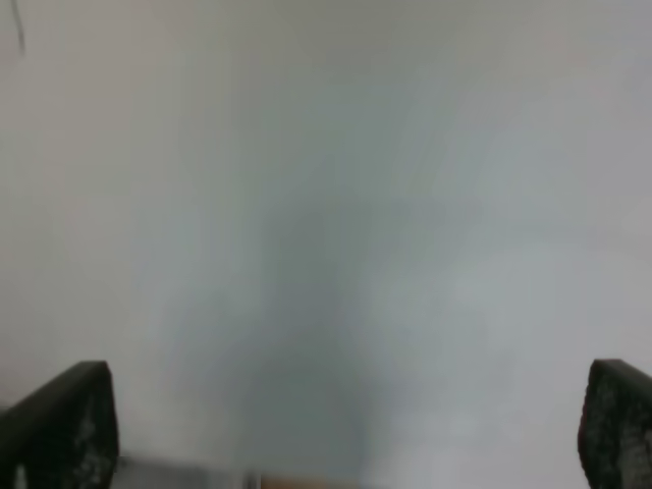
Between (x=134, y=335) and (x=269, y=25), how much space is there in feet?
0.52

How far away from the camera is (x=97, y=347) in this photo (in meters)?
0.31

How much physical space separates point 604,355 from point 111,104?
0.820 feet

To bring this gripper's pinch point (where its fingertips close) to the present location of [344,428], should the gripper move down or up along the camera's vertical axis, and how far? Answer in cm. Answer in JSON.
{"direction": "down", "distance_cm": 6.4}

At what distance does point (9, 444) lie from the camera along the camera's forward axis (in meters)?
0.09

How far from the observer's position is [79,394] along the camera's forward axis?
0.11 meters

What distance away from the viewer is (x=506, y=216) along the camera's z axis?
0.27 metres

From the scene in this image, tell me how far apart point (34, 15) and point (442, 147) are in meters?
0.18

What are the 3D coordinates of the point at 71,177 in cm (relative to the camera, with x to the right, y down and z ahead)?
(-11.4, -3.0, 27.8)

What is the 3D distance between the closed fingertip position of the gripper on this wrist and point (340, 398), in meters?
0.20

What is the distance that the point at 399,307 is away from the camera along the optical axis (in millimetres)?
292

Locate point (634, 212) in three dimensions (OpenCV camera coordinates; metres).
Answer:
(0.131, -0.014, 0.269)

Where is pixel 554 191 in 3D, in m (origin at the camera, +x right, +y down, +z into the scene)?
(0.097, -0.023, 0.267)

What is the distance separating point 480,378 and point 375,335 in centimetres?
5.6

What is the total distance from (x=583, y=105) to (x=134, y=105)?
185mm

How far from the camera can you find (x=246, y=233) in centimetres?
28.2

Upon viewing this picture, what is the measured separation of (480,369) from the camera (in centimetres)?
30.1

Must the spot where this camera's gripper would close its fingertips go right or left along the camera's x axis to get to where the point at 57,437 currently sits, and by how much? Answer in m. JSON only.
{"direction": "left", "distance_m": 0.048}

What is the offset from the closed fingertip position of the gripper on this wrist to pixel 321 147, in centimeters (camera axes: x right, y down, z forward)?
(-0.5, -7.2, 14.6)

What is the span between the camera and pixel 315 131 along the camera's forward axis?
0.26 metres

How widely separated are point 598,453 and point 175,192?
0.680 ft

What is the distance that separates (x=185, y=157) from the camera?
0.27 m
